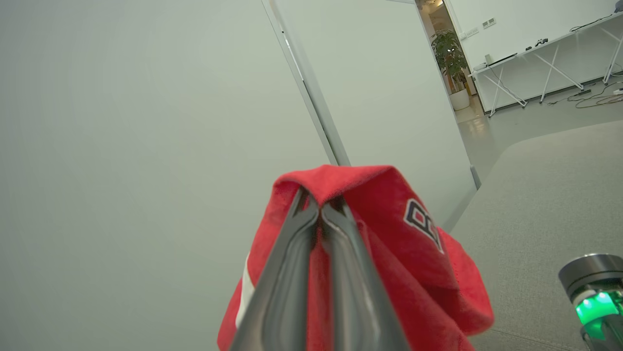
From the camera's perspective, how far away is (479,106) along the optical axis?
4.12 m

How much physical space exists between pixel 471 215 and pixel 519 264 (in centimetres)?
25.8

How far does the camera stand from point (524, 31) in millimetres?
2883

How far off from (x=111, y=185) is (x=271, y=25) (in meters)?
0.58

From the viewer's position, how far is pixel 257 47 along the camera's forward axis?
2.144ft

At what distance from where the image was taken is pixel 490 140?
272.2 cm

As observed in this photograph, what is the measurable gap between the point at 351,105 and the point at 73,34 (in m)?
0.73

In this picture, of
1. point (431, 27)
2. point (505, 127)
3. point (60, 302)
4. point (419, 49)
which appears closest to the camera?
point (60, 302)

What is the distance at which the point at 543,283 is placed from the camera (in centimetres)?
39.3

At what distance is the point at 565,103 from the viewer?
2.70 metres

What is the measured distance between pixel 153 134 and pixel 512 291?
0.75 meters

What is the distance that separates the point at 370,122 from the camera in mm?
903

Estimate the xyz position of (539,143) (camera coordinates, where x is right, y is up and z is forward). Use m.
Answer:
(0.912, 0.097, 0.920)

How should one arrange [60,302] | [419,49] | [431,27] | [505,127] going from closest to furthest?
1. [60,302]
2. [419,49]
3. [505,127]
4. [431,27]

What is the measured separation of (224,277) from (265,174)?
25.6cm

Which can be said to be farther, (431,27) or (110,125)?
(431,27)

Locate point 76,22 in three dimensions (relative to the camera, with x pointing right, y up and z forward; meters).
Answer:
(-0.443, 0.273, 0.413)

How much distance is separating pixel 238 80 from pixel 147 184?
0.33 metres

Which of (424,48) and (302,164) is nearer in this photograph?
(302,164)

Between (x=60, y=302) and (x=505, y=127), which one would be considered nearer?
(x=60, y=302)

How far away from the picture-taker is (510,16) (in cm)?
291.1

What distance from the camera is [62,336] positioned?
0.35 metres

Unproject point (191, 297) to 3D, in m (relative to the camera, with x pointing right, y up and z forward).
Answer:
(-0.247, -0.265, 0.475)
